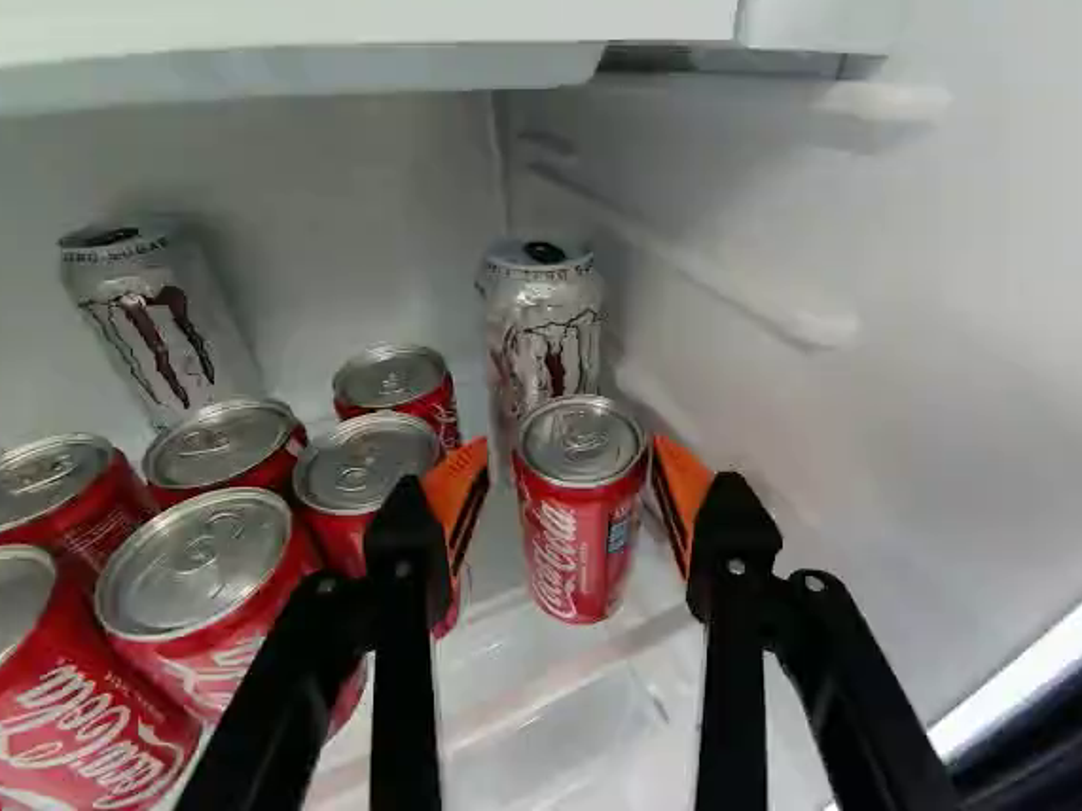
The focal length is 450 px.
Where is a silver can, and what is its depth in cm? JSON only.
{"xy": [542, 309], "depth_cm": 20.9}
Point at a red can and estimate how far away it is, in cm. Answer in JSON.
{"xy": [578, 535], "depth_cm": 18.1}
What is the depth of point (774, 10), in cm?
9.1
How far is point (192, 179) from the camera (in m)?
0.265
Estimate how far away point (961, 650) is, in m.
0.126
